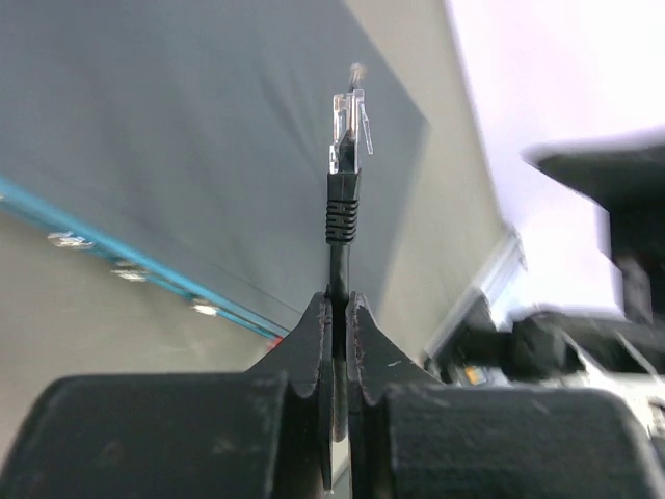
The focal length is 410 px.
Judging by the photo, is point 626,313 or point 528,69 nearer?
point 626,313

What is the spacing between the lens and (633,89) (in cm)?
56.8

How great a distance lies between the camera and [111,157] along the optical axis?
209mm

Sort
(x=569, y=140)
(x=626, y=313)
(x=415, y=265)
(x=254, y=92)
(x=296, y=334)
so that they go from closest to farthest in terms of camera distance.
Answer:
(x=296, y=334) → (x=626, y=313) → (x=254, y=92) → (x=415, y=265) → (x=569, y=140)

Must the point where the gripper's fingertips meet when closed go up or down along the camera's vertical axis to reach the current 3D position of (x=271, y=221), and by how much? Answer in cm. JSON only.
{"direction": "up", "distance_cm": 3.9}

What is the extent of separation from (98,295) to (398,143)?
0.301 meters

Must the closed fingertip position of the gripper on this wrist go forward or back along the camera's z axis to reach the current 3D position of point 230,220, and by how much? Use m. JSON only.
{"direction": "forward", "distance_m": 0.111}

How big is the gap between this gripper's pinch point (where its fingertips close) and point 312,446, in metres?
0.095

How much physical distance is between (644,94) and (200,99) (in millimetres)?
617

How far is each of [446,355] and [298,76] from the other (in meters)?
0.393

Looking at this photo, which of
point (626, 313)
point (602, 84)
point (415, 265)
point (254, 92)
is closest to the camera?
point (626, 313)

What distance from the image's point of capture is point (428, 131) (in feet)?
1.796

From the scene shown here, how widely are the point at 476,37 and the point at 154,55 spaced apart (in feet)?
1.905

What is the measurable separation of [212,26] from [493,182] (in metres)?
0.576

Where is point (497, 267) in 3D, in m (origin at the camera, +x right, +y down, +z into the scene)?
(0.275, 0.030, 0.698)

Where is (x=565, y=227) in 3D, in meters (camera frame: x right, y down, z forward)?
(0.401, -0.041, 0.708)

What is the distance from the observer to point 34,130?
0.185 metres

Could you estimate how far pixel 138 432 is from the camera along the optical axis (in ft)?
0.103

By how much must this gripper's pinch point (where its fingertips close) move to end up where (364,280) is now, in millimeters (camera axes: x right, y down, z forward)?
(22, 7, 211)

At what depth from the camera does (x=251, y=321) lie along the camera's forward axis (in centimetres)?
27.1

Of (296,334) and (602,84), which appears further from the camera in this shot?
(602,84)

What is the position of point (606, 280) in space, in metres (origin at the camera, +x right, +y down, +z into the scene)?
(0.476, 0.053, 0.712)

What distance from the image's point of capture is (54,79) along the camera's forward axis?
0.631 feet

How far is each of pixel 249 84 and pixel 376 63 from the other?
166 millimetres

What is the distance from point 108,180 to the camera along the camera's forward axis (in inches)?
8.18

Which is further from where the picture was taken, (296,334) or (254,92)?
(254,92)

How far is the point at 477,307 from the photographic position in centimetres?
61.5
